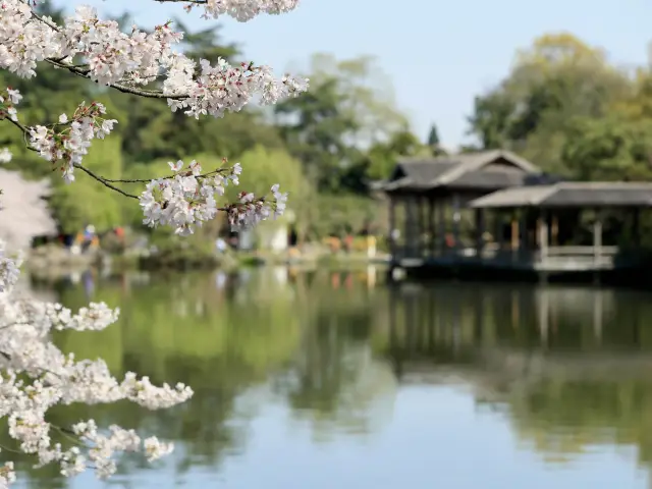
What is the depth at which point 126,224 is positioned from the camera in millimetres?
57969

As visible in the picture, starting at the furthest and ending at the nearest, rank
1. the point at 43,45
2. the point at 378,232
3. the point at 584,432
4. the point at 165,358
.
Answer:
1. the point at 378,232
2. the point at 165,358
3. the point at 584,432
4. the point at 43,45

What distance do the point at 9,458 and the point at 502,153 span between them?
38.7 meters

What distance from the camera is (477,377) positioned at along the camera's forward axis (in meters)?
18.7

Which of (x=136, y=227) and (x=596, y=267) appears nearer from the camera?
(x=596, y=267)

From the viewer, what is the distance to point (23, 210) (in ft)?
148

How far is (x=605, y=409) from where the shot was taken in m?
15.4

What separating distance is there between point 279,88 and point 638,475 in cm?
775

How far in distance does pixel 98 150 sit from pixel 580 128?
1860 cm

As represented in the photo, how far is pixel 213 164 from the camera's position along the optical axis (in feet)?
185

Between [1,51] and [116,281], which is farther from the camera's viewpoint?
[116,281]

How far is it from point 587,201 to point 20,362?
35.1 meters

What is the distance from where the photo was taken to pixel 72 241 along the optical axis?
194 ft

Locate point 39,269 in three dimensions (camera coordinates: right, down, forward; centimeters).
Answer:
(-1062, 92, 5016)

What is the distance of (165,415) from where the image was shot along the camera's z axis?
14.7 metres

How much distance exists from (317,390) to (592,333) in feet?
29.0

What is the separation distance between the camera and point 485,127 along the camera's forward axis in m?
72.2

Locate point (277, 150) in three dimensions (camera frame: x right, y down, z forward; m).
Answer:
(-2.30, -4.48, 64.44)

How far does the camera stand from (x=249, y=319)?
27.5 metres

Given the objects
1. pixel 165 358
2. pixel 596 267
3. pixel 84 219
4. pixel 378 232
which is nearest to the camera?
pixel 165 358

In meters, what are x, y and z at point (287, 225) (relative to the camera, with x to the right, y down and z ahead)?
(-1.81, -0.89, 64.31)

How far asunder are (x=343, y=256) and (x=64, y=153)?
6027 centimetres

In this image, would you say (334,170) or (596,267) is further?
(334,170)
